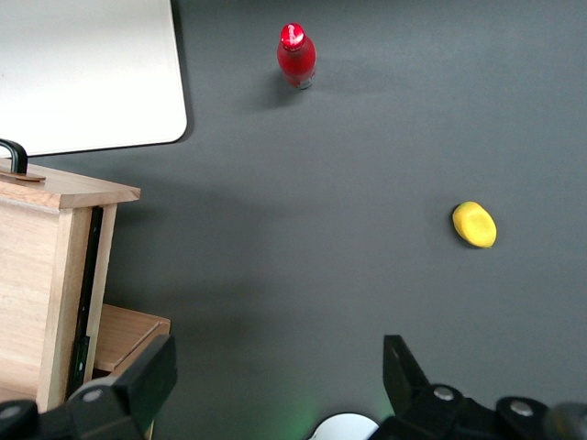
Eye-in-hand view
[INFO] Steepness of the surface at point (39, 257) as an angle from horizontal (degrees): 1 deg
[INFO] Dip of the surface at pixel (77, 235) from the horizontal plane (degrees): 88 deg
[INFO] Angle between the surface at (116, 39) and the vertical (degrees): 90 deg
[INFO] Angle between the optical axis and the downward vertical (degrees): 11 deg
